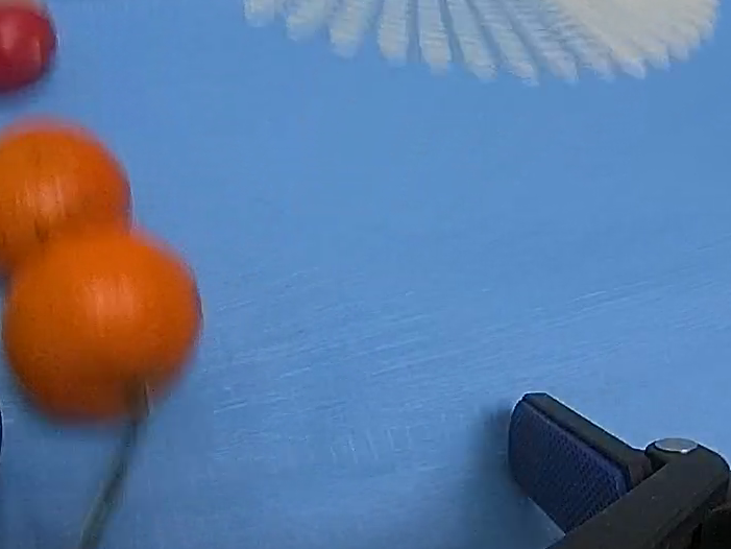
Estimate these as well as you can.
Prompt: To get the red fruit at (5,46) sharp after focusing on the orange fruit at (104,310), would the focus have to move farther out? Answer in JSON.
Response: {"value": "yes"}

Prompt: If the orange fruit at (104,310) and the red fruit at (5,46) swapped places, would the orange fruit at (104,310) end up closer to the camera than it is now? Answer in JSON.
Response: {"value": "no"}

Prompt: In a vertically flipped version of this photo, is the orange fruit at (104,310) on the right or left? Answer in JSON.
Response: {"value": "left"}

